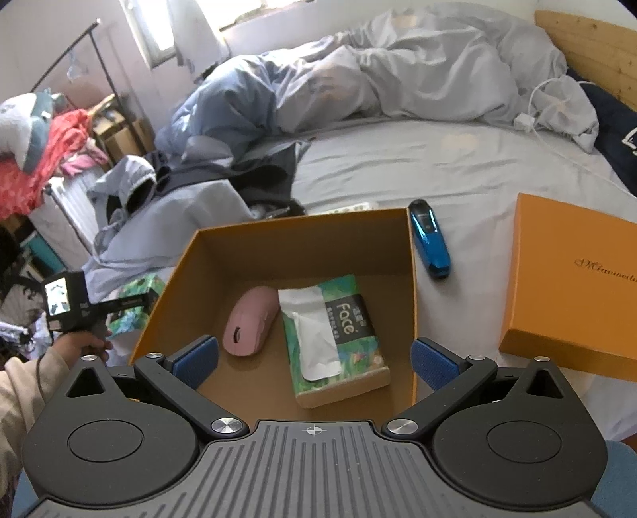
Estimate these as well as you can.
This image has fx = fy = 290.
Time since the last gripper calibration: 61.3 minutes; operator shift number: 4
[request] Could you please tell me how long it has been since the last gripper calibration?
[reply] 61.3 minutes
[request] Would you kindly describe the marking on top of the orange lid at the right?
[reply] It has a word in dark, flowing script lettering.
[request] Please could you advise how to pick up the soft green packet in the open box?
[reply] Grip it gently by its sides, without squashing it.
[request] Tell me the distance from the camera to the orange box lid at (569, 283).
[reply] 260mm.
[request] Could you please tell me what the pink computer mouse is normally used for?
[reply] It is normally used to move a pointer and click on things on a computer screen.
